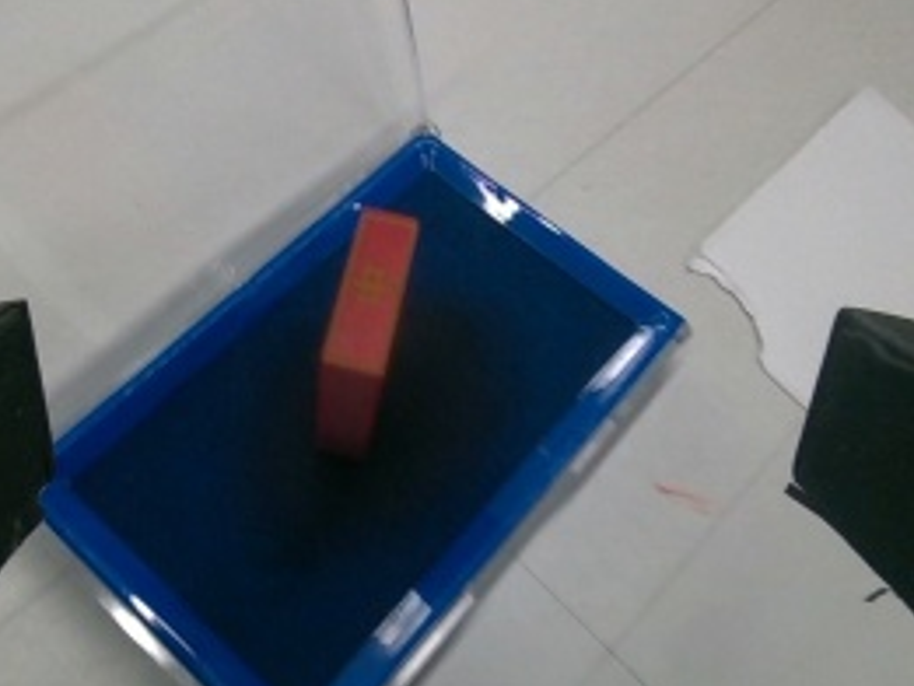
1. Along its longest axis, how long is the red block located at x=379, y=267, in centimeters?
4.8
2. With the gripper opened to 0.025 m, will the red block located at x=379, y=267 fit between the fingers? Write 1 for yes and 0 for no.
1
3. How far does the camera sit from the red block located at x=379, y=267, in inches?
5.2
